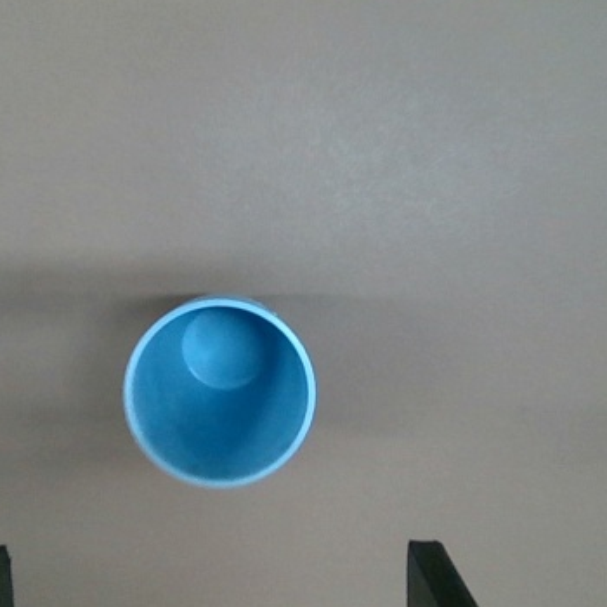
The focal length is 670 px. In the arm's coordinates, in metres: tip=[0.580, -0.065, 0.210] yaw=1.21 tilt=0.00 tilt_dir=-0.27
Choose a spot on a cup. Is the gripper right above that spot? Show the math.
Cup: at (219, 392)
Going straight down, the gripper lands at: (231, 373)
Offset right in the image ≈ -0.006 m
Offset up in the image ≈ -0.010 m
Image right, in the arm's axes = (cos(yaw), sin(yaw)) = (cos(1.21), sin(1.21)) = (0.353, 0.936)
Image up, in the arm's axes = (-sin(yaw), cos(yaw)) = (-0.936, 0.353)
Move = offset right × image right + offset up × image up = -0.006 × (0.353, 0.936) + (-0.010) × (-0.936, 0.353) = (0.007, -0.009) m
Goal = tip + move = (0.580, -0.065) + (0.007, -0.009) = (0.587, -0.074) m
Length of the move = √(0.007² + (-0.009)²) = 0.011 m
Lined up (within 0.02 m)? 0.011 < 0.02, so yes
